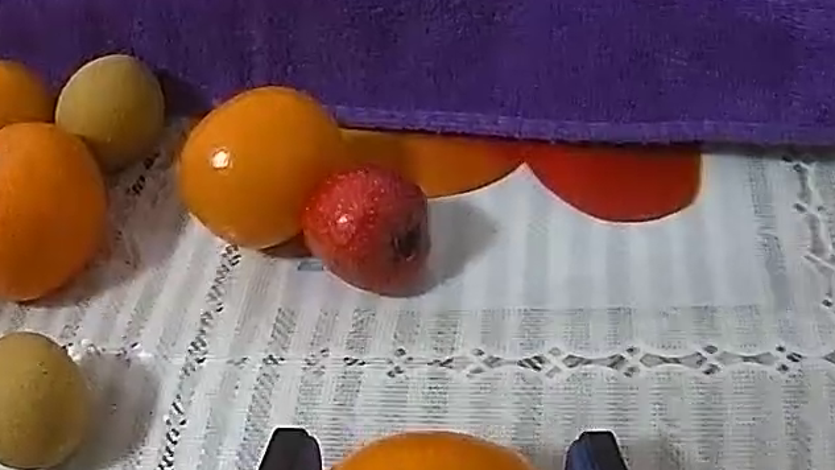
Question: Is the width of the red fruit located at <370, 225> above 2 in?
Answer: nope

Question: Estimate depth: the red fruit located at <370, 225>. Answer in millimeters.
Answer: 145 mm

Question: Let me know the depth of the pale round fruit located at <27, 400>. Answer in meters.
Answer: 0.13 m

